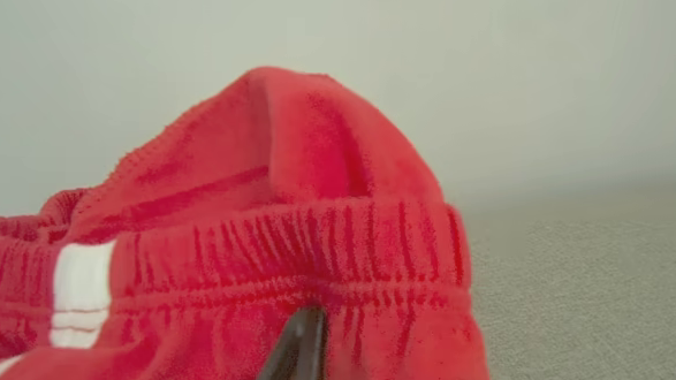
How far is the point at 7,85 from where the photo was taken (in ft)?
1.296

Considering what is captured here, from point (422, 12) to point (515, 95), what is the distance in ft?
0.400

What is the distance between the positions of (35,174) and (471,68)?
349mm

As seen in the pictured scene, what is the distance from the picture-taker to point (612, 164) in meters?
0.595

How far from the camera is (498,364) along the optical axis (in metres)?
0.237

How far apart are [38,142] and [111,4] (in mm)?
110

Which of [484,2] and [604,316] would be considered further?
[484,2]

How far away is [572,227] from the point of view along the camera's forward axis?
1.177ft

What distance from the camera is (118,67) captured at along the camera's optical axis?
410mm

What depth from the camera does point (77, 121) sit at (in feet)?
1.373

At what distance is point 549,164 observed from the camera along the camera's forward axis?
569 mm

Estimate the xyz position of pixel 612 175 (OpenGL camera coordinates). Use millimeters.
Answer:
(300, 17, -604)

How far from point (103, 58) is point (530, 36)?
33.0 cm

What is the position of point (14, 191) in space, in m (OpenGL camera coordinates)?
(-0.236, -0.003, -0.428)

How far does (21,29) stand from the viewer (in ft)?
1.254

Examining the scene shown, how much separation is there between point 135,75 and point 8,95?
81mm

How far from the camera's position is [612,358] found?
24.6 centimetres

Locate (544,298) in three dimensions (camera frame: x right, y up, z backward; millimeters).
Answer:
(109, -56, -284)

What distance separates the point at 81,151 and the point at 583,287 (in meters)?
0.357
